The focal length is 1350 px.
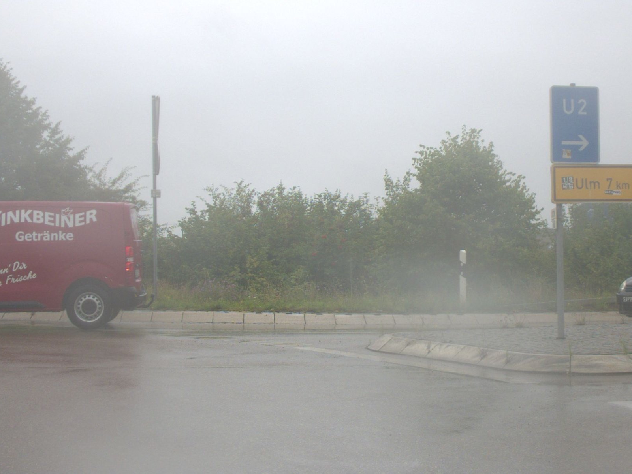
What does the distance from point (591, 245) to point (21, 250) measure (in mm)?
17972

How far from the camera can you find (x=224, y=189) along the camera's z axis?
125 feet

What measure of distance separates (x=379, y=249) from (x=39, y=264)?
1951 centimetres

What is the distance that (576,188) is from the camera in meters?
15.8

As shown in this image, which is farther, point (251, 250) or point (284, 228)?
point (284, 228)

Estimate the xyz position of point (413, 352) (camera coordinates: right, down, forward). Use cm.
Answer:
(114, 134, 1587)

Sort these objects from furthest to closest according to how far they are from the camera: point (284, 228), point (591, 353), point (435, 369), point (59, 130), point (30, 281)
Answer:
point (284, 228) → point (59, 130) → point (30, 281) → point (435, 369) → point (591, 353)

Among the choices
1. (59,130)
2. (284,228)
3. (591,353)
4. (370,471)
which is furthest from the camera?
(284,228)

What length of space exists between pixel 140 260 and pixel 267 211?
1882 centimetres

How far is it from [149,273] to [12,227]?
6.97ft

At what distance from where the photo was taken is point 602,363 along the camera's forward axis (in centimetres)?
1368

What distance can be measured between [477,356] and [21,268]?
800cm

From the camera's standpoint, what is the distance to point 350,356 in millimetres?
15831

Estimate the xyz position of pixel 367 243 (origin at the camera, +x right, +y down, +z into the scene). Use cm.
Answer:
(135, 17, 3529)

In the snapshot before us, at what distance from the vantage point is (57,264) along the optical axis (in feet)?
65.4

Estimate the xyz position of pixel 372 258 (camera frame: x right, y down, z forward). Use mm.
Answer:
(1461, 551, 35076)

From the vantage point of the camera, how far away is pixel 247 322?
22.4 meters

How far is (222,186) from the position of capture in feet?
125

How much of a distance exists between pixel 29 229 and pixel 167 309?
241 cm

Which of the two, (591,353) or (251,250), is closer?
(591,353)

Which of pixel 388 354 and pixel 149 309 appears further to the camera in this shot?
pixel 149 309

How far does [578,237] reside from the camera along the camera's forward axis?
39895 mm

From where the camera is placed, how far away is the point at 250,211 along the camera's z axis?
38.1 metres
